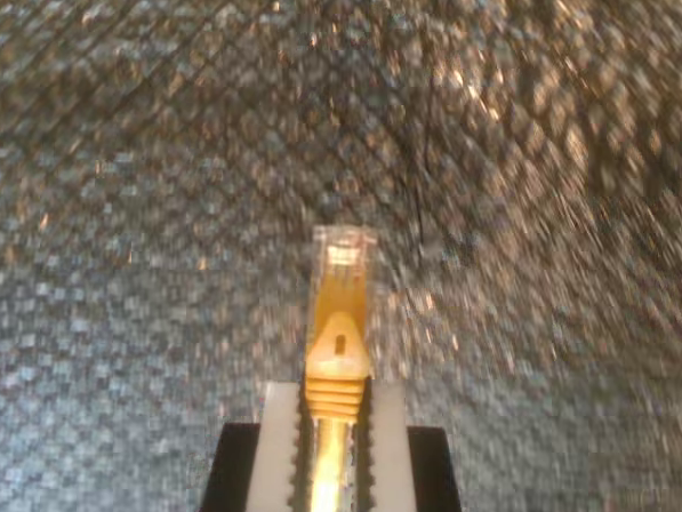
Going straight from the mat at (105, 321) to the spot at (604, 423) covers 7.1 inches.
In this image, the depth of the mat at (105, 321) is roughly 9.3 inches.
In camera coordinates, the spot at (409, 174) has a depth of 8.8 inches.
The z-distance from the camera to the spot at (604, 423) is 9.9 inches.
The camera sees the spot at (530, 269) at a depth of 9.2 inches.
As the crow flies, the spot at (409, 174) to the spot at (446, 143) is 0.6 inches.
